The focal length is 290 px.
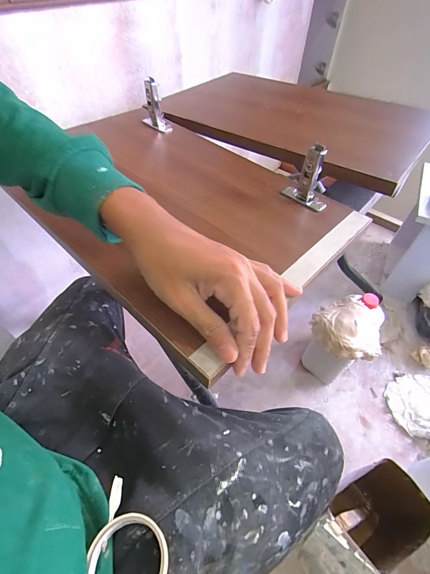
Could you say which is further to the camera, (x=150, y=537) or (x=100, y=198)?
(x=150, y=537)

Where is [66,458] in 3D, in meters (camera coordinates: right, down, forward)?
(-0.209, 0.242, 0.415)

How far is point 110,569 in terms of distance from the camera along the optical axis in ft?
1.10

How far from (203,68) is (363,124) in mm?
612

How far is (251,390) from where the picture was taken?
32.63 inches

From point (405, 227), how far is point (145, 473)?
3.702ft

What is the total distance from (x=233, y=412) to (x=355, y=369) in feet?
1.73

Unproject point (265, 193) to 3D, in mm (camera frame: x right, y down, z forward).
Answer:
(69, -129, 407)

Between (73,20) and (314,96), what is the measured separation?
45.5cm

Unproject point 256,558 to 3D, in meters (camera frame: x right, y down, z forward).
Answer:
(0.050, 0.329, 0.357)

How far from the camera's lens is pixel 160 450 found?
418 millimetres

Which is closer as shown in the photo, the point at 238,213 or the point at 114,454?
the point at 238,213

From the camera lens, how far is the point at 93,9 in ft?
1.76

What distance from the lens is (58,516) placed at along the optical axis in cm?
30.7

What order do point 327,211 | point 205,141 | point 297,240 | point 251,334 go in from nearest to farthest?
point 251,334 → point 297,240 → point 327,211 → point 205,141

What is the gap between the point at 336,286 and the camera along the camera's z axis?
3.459ft

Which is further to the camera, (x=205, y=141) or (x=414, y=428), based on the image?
(x=414, y=428)

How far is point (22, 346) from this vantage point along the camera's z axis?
1.643ft

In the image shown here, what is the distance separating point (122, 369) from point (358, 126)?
562mm

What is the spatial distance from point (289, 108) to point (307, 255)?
1.274 feet

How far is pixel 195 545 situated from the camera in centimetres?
34.3

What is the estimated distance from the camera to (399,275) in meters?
0.96

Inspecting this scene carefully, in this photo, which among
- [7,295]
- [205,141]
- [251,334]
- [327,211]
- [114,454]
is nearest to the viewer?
[251,334]
